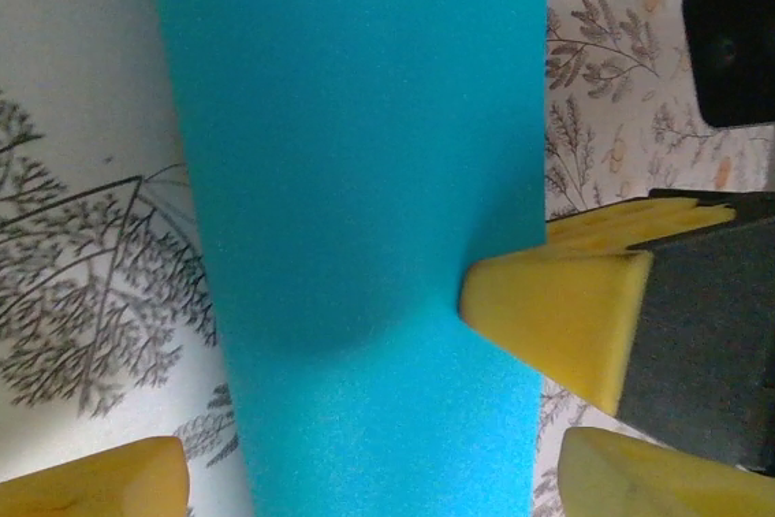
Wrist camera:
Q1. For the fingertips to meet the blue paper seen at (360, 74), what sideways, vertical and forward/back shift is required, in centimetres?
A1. left by 0.2, up by 6.0, forward by 3.6

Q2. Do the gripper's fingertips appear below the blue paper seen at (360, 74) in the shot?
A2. yes

